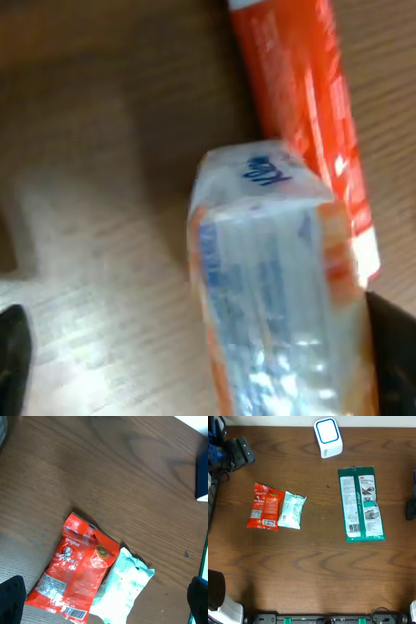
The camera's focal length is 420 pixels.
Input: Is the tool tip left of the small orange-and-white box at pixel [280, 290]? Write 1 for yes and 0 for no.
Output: 1
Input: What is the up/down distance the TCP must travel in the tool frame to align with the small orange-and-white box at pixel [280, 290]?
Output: up: 0.024 m
